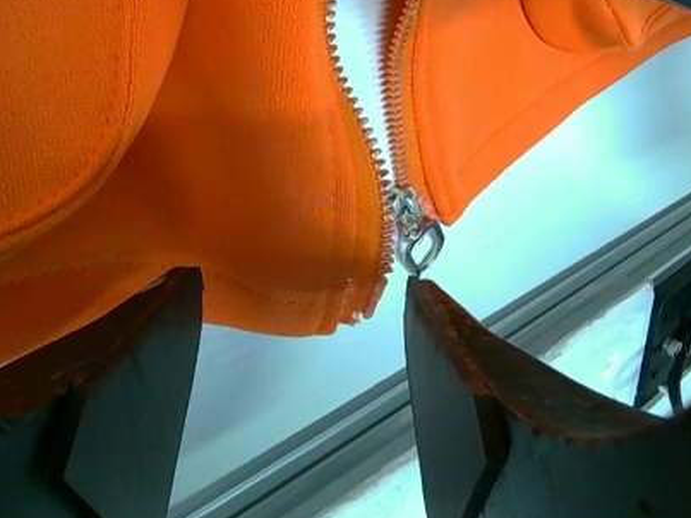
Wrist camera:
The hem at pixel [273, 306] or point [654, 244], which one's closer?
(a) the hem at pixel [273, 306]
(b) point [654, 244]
a

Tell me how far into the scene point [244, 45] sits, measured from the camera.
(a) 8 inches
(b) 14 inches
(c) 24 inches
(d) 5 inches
d

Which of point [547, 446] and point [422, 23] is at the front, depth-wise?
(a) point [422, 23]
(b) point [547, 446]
b

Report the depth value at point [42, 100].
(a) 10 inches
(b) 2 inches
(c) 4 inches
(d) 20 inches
c

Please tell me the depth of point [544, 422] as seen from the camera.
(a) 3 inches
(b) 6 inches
a

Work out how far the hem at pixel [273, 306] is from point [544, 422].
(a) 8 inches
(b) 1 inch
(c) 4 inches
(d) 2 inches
c

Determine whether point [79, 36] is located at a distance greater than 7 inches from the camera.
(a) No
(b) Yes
a

